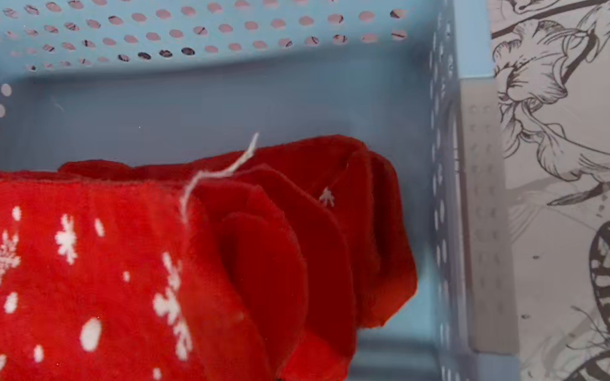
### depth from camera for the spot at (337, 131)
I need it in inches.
9.6 in

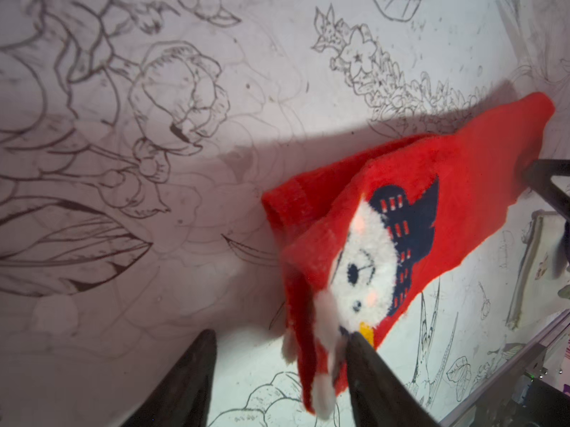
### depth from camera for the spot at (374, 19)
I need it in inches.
4.3 in

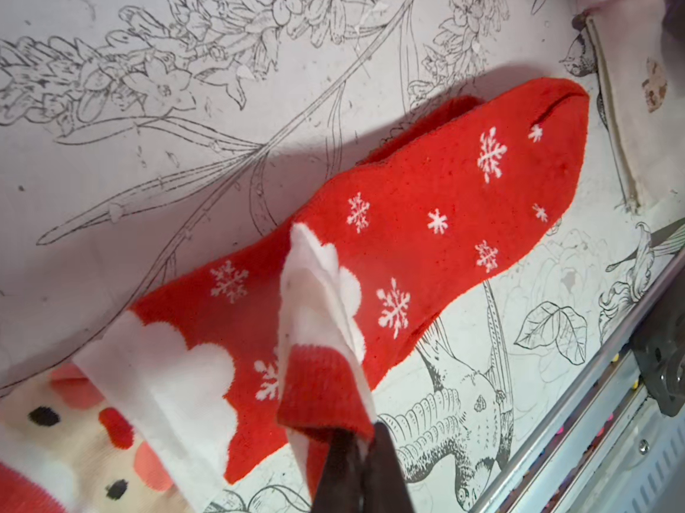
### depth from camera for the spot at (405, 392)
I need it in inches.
8.0 in

